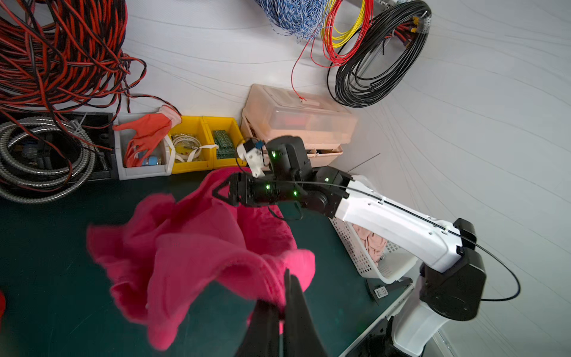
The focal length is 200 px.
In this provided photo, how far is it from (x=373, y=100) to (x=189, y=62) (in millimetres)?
569

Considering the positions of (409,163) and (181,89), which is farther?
(409,163)

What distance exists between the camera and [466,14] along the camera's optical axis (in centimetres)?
53.7

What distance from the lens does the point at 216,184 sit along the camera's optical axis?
0.41m

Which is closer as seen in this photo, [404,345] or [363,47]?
[404,345]

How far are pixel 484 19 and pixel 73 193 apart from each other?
1102 millimetres

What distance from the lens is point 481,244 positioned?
1.927 ft

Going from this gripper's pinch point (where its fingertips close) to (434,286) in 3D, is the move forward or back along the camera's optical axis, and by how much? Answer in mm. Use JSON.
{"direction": "forward", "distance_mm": 216}

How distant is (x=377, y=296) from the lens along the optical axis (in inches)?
25.60

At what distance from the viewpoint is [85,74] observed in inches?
11.97

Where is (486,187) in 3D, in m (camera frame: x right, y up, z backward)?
(0.578, -0.035, -0.565)

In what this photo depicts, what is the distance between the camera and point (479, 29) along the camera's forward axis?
524 millimetres

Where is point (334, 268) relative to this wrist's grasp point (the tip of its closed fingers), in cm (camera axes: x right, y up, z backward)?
(17.1, -24.1, -56.2)

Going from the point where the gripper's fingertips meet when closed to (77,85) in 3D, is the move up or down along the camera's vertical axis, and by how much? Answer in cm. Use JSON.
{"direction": "up", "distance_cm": 17.9}

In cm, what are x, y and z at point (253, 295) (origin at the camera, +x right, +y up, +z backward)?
(-1.2, -4.8, -8.5)

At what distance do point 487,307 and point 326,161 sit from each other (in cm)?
65.5

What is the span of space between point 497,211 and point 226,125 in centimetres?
87.5

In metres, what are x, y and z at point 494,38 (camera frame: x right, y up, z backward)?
(0.540, 0.323, -0.506)

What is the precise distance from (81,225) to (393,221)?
64.1 centimetres

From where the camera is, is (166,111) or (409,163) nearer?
(166,111)

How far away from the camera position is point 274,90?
0.68 m

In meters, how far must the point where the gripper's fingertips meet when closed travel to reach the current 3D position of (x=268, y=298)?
0.02

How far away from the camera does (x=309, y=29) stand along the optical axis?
0.41 meters

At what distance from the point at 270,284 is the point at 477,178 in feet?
2.48

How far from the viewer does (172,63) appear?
0.52 metres

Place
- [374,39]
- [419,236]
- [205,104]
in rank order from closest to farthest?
[419,236]
[374,39]
[205,104]

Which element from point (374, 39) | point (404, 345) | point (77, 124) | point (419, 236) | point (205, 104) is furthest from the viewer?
point (205, 104)
